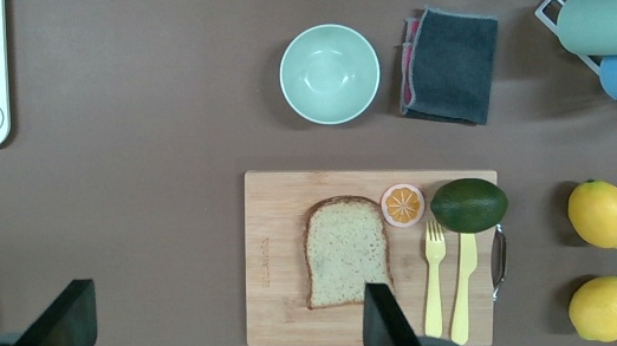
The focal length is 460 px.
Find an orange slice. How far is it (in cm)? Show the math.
Location: (401, 202)
Opposite edges: (382, 210), (424, 199)
Apparent span = sqrt((424 - 382)**2 + (210 - 199)**2) = 43 px
Actual span ~ 5.6 cm
Depth = focal length * actual span / apparent span = 460 * 5.6 / 43 = 59.9 cm
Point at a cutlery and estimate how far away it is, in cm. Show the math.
Location: (433, 239)
Opposite edges: (434, 336), (435, 220)
Apparent span = sqrt((435 - 434)**2 + (336 - 220)**2) = 116 px
Actual span ~ 15.5 cm
Depth = focal length * actual span / apparent span = 460 * 15.5 / 116 = 61.5 cm
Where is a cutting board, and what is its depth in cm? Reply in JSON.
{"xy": [280, 197], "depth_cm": 60.0}
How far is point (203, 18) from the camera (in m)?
0.602
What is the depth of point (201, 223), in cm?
61.8
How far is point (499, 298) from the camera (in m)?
0.610
